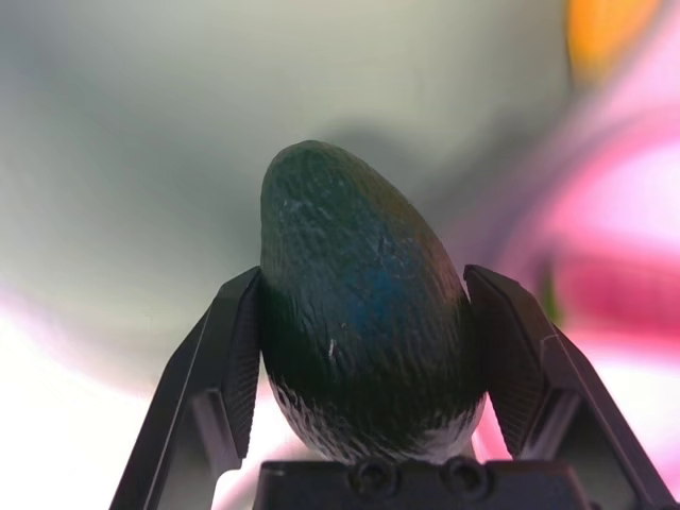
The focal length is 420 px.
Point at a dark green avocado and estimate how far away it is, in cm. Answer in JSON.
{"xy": [372, 345], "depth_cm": 8.7}
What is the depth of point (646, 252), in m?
0.190
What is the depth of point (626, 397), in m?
0.208
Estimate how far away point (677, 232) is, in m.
0.191
